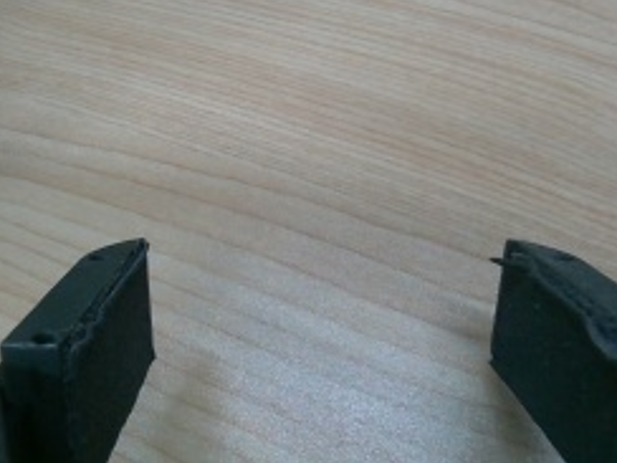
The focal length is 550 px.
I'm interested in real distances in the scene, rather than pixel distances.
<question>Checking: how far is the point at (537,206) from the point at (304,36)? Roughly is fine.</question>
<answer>0.08 meters</answer>
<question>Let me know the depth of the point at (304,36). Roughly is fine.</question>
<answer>0.16 meters</answer>
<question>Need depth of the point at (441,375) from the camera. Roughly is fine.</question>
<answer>0.11 meters</answer>
